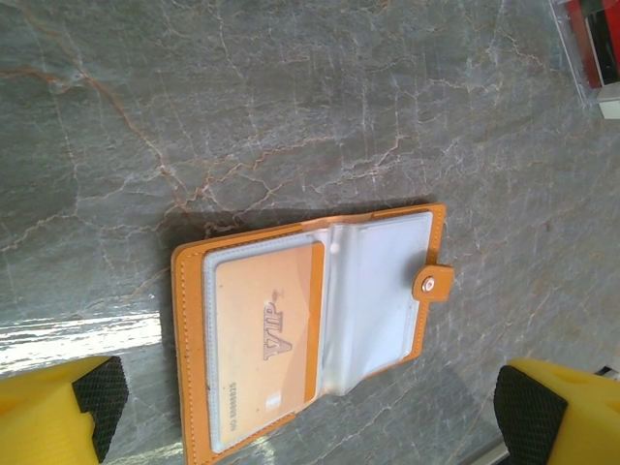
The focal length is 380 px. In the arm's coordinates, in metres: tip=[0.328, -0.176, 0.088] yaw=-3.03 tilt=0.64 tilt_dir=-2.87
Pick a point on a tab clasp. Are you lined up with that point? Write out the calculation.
Tab clasp: at (433, 283)
Where the gripper would land if lowered vertically: (211, 281)
Error right in the image ≈ 0.123 m
Error up in the image ≈ -0.037 m
Image right, in the arm's axes = (cos(yaw), sin(yaw)) = (cos(-3.03), sin(-3.03)) = (-0.994, -0.111)
Image up, in the arm's axes = (-sin(yaw), cos(yaw)) = (0.111, -0.994)
Move = error right × image right + error up × image up = 0.123 × (-0.994, -0.111) + (-0.037) × (0.111, -0.994) = (-0.126, 0.023) m
Target = tip + move = (0.328, -0.176) + (-0.126, 0.023) = (0.202, -0.153) m
Distance to move = √((-0.126)² + 0.023²) = 0.128 m
Lined up (within 0.02 m)? 0.128 ≥ 0.02, so no
